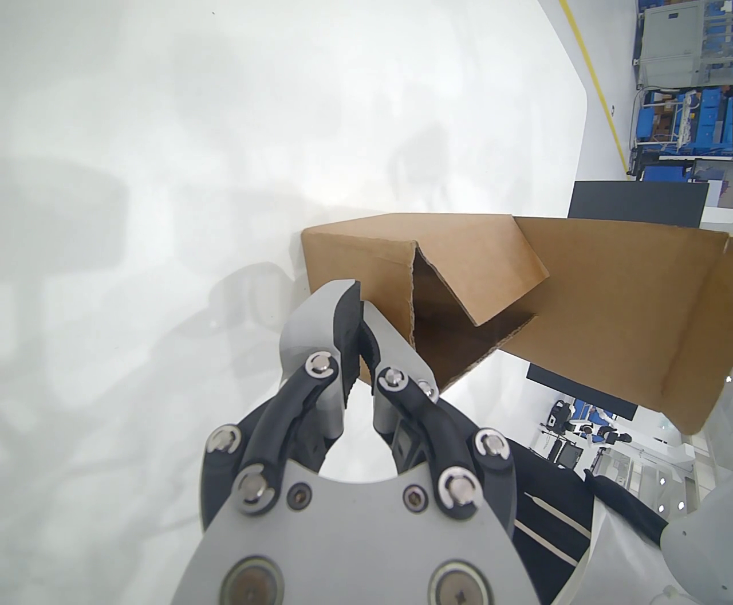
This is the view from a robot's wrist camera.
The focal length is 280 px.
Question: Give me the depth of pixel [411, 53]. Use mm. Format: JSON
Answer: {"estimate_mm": 175}

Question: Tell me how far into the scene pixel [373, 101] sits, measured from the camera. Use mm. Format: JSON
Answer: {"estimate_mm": 166}

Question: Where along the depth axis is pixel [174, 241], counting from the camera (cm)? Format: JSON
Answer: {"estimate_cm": 11.7}

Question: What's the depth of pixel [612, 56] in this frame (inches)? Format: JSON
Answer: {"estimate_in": 107.2}

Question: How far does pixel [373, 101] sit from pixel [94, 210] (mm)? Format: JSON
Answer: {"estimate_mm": 158}

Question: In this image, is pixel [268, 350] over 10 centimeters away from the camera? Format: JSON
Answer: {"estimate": true}

